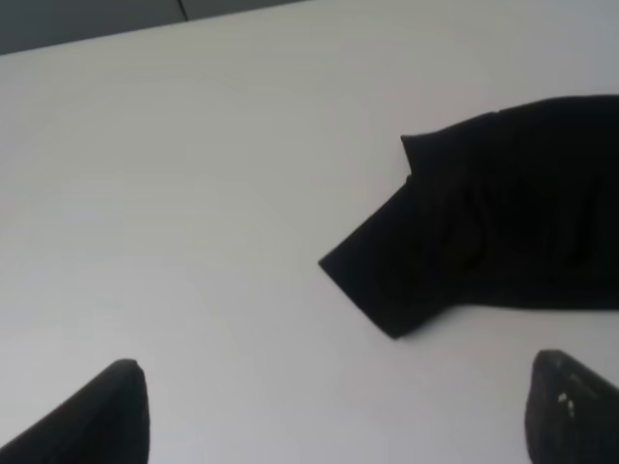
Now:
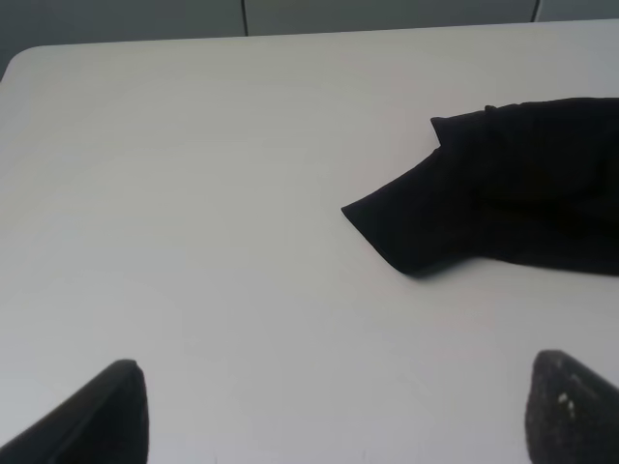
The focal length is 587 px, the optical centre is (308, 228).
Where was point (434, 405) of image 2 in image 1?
out of view
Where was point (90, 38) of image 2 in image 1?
out of view
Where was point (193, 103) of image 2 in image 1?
[139, 138]
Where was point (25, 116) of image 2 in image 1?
out of view
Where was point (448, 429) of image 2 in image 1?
out of view
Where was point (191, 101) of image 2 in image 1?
[136, 134]
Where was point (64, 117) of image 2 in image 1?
out of view
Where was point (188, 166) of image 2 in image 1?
[149, 231]
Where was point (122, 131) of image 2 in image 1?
[67, 190]
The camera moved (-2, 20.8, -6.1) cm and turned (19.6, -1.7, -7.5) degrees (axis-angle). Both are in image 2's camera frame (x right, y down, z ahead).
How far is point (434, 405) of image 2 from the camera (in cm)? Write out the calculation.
Same point in image 1: out of view, so can't triangulate
Depth ≈ 38.6 cm
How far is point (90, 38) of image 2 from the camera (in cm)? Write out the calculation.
Same point in image 1: out of view, so can't triangulate
Depth ≈ 75.6 cm
